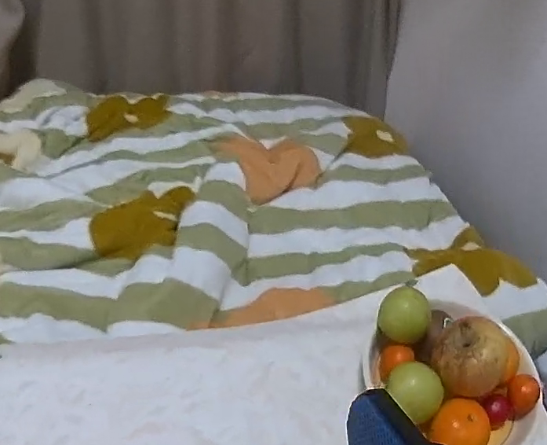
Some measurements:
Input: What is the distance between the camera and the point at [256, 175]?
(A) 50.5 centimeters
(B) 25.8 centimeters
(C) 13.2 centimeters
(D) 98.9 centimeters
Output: D
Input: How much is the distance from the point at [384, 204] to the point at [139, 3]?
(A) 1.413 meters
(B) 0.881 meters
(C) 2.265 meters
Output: B
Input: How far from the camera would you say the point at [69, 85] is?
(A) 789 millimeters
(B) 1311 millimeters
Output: B
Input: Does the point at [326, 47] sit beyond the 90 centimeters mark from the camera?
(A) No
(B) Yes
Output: B
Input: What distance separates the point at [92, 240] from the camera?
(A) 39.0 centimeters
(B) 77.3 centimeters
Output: B
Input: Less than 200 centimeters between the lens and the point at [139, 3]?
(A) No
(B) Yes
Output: B
